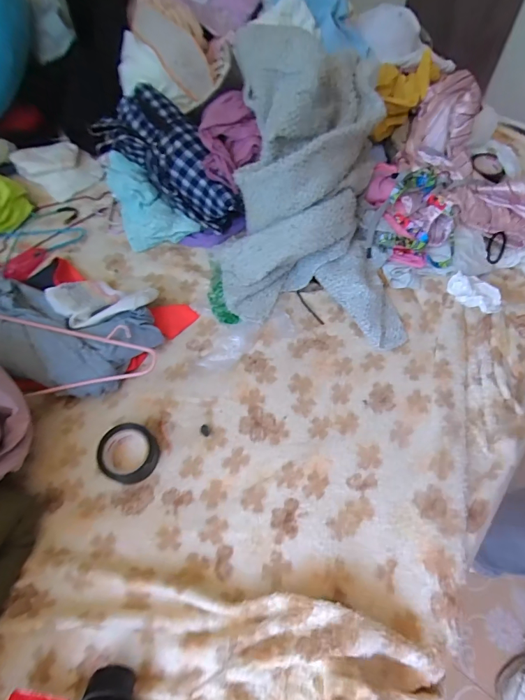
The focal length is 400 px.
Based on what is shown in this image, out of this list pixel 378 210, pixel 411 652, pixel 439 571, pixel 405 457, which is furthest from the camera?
pixel 378 210

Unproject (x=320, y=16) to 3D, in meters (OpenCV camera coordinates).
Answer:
(0.103, -0.587, 0.710)

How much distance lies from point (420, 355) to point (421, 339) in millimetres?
29

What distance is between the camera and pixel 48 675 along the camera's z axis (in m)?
0.389

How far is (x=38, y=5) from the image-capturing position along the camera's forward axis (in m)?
0.721

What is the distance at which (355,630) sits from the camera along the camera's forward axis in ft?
1.221

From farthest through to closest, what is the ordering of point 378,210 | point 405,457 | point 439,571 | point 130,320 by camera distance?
1. point 378,210
2. point 130,320
3. point 405,457
4. point 439,571

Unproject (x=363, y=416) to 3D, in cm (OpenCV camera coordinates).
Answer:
(13.2, 8.7, 52.9)

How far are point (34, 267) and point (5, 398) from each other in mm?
294

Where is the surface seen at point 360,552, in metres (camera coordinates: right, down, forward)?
(0.108, 0.223, 0.443)

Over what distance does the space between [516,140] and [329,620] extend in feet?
3.144

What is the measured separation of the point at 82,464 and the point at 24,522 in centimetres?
8.4

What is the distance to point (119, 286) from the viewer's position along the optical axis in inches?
25.10

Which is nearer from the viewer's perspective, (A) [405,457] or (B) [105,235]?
(A) [405,457]

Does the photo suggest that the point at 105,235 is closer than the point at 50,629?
No

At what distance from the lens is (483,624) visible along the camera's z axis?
80.1cm

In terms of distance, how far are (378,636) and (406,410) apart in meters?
0.256

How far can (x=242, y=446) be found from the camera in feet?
1.654

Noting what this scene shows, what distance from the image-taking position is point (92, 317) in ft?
1.818

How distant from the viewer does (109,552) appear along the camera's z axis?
439 millimetres

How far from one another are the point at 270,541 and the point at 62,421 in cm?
29.9

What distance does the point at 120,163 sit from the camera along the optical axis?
2.367ft
